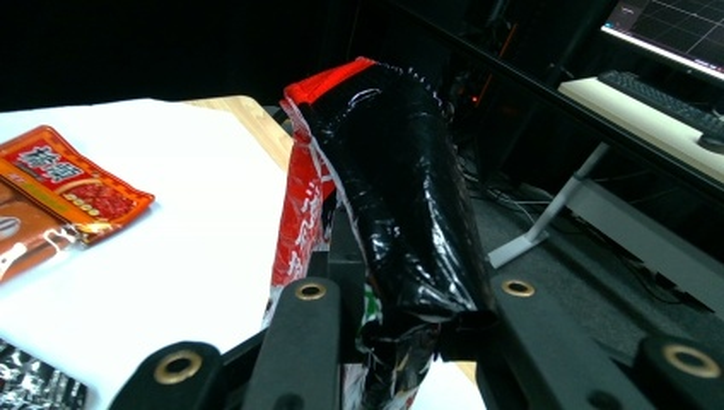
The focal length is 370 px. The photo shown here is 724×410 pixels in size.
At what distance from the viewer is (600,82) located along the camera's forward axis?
113.1cm

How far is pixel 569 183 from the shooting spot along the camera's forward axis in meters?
1.453

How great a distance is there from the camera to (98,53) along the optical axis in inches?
41.75

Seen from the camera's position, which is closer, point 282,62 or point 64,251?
point 64,251

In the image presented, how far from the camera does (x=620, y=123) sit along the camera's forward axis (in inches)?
36.22

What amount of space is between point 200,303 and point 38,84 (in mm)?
1082

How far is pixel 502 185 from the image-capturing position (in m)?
1.959

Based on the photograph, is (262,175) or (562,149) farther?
(562,149)

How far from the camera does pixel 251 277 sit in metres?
0.398

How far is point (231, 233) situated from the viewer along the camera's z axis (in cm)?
43.6

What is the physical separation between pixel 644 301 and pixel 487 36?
1.390 m

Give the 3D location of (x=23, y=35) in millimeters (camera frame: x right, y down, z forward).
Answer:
(-854, -429, 934)

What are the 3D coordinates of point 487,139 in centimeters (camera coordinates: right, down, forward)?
(62.6, -32.6, 184.3)

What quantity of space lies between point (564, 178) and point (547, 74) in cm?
69.9

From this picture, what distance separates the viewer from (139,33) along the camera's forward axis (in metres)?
1.092

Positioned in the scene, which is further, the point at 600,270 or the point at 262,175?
the point at 600,270

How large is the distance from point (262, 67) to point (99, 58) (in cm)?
53.7

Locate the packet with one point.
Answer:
(385,171)
